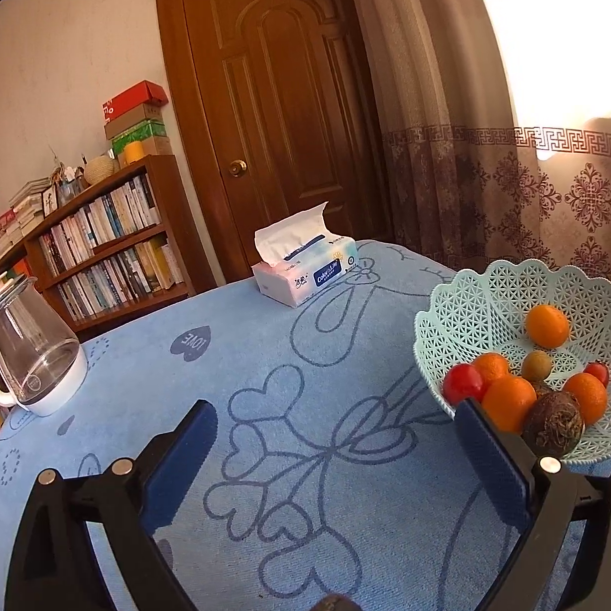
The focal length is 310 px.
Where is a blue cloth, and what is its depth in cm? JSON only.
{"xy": [334, 477], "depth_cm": 19.0}
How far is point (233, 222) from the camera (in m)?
1.231
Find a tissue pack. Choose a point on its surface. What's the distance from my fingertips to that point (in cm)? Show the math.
Where the fingertips would meet: at (335, 394), depth: about 13.1 cm
Tissue pack: at (304, 256), depth: about 40.4 cm
Ahead = object depth - fingertip depth = 40.4 - 13.1 = 27.3 cm
Right of the fingertips: about -4.2 cm
Down from the fingertips: about -11.2 cm
Straight-line distance = sqrt(ahead^2 + right^2 + down^2) = sqrt(27.3^2 + (-4.2)^2 + (-11.2)^2) = 29.8 cm
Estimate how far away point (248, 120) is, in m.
1.033
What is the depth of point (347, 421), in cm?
23.0
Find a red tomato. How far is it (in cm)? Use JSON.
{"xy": [462, 380], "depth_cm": 18.3}
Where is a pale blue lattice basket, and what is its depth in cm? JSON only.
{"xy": [476, 312], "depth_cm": 27.2}
